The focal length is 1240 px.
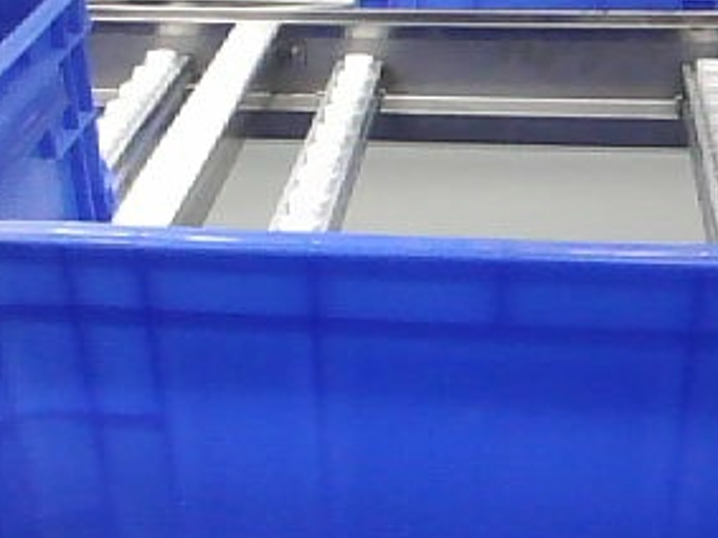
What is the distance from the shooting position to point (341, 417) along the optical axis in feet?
1.570

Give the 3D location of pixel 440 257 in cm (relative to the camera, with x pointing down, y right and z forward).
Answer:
(-0.4, 2.9, 43.6)

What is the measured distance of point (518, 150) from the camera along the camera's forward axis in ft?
3.433

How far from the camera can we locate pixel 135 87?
1.045m

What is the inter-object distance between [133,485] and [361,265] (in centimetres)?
14.8

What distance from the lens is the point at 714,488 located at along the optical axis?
1.538ft

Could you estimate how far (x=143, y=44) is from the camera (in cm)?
109.2

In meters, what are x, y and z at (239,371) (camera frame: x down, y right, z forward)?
(0.039, -0.045, 0.475)

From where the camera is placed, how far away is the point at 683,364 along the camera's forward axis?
1.450 feet

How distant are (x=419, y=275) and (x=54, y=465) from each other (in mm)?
180

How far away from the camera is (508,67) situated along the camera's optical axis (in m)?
1.050

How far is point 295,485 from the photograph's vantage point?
50.0 cm

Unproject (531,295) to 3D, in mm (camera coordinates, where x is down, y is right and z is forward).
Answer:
(9, 61, 437)

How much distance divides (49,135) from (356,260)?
0.312 meters

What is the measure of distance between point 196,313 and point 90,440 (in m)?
0.081

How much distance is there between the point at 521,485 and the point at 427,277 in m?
0.100

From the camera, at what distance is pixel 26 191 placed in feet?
2.192

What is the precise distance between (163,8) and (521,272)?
75.2 cm
